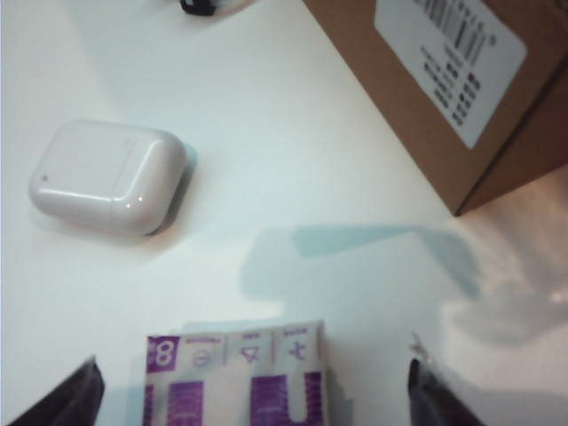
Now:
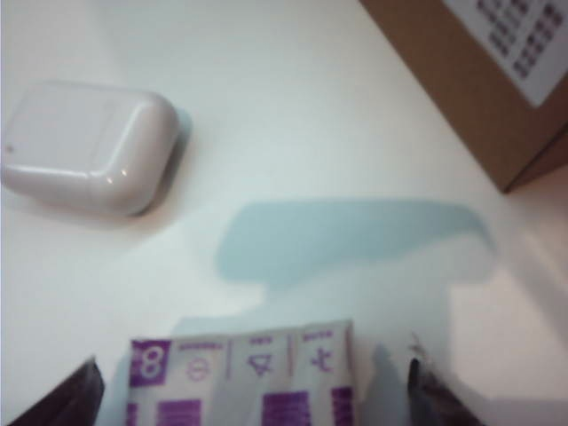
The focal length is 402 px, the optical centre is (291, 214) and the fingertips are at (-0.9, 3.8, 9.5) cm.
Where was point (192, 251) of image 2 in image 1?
[197, 266]
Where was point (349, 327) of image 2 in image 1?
[320, 326]
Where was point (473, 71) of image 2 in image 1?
[426, 117]
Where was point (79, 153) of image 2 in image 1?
[103, 182]
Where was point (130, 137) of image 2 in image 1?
[146, 169]
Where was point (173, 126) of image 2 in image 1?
[182, 159]
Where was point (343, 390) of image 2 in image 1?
[314, 373]
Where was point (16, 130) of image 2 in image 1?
[50, 162]
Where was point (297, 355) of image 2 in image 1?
[279, 347]
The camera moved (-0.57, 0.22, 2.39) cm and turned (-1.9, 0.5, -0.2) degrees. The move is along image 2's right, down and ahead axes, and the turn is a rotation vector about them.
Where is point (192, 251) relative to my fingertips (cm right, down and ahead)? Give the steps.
In image 1: (197, 266)
Lens distortion: small
Corrected for the turn = (197, 266) rotated by (1.9, -0.5, 0.2) degrees = (193, 252)
Shift in x = 193 − 192 = 1 px, too small to triangulate
Estimated depth ≈ 12.8 cm
Right of the camera = (x − centre x) × depth / focal length = (192 − 291) × 12.8 / 402 = -3.2 cm
Down from the camera = (y − centre y) × depth / focal length = (251 − 214) × 12.8 / 402 = 1.2 cm
Offset = (right, down, depth) − fingertips = (-3.2, 1.2, 12.8) − (-0.9, 3.8, 9.5) = (-2.3, -2.6, 3.3) cm
If I closed now, would that point be between the fingertips? no
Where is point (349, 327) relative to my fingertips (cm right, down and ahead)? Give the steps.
In image 1: (320, 326)
Lens distortion: small
Corrected for the turn = (320, 326) rotated by (1.9, -0.5, 0.2) degrees = (316, 312)
Shift in x = 316 − 349 = -33 px
Pixels from centre = 316 − 291 = 25 px
Depth = (focal length × move right − pixels from centre × move ahead) / shift = (402 × (-0.57) − 25 × 2.39) / (-33) = (-229.14 − 59.75) / (-33) = -288.89 / (-33) = 8.8 cm
Right of the camera = (x − centre x) × depth / focal length = (349 − 291) × 8.8 / 402 = 1.3 cm
Down from the camera = (y − centre y) × depth / focal length = (327 − 214) × 8.8 / 402 = 2.5 cm
Offset = (right, down, depth) − fingertips = (1.3, 2.5, 8.8) − (-0.9, 3.8, 9.5) = (2.2, -1.3, -0.7) cm
If I closed now, would that point be between the fingertips? maybe
